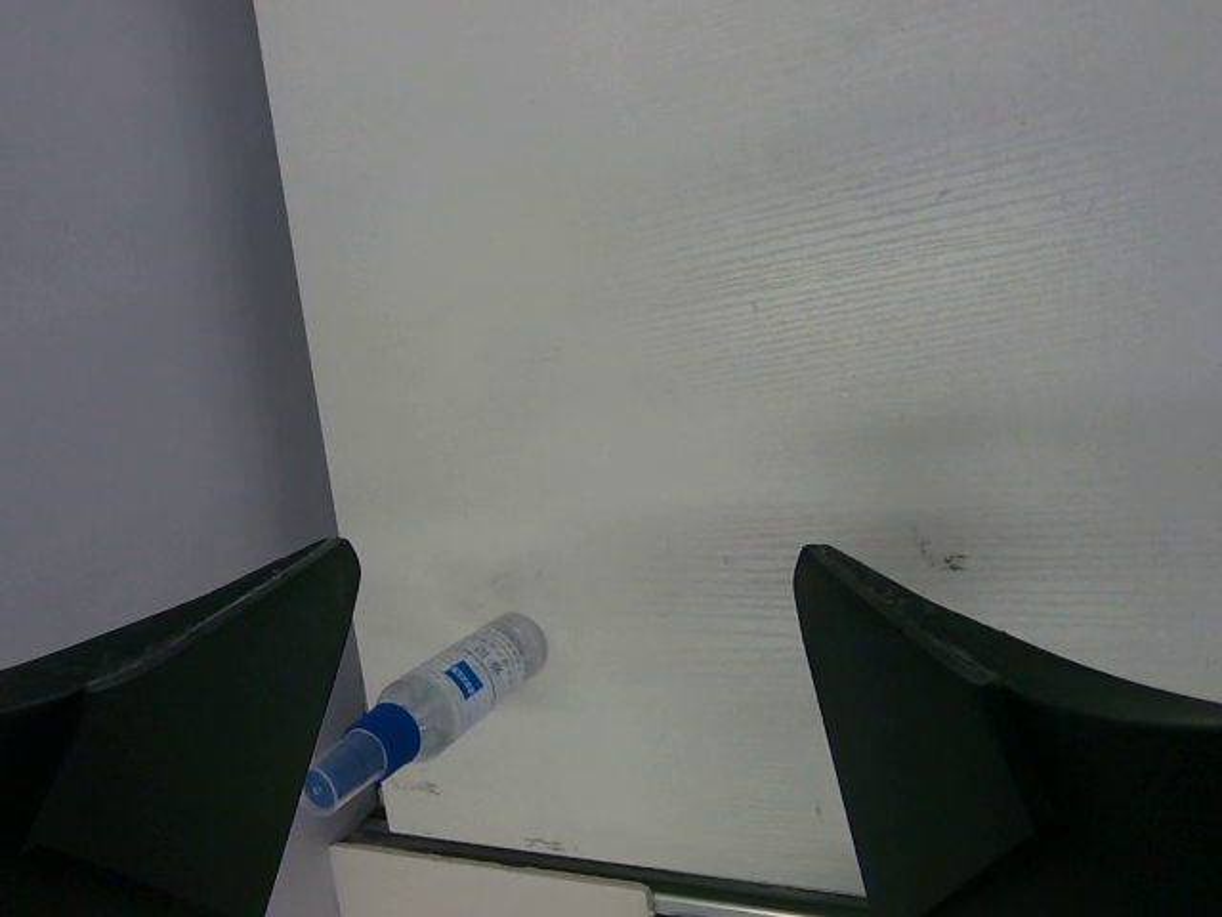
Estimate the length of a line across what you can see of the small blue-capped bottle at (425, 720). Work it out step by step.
True size: about 3.1 cm
Endpoints: (395, 680), (445, 747)
Size in pixels = sqrt((445 - 395)^2 + (747 - 680)^2) = 84 px
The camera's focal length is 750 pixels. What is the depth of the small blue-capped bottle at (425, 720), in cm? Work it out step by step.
Distance from the camera = focal length * true size / size in pixels = 750 * 3.1 / 84 = 27.7 cm
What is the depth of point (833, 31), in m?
0.26
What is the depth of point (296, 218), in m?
0.37
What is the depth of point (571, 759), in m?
0.35
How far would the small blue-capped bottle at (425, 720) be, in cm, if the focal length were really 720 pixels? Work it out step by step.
Distance from the camera = focal length * true size / size in pixels = 720 * 3.1 / 84 = 26.6 cm
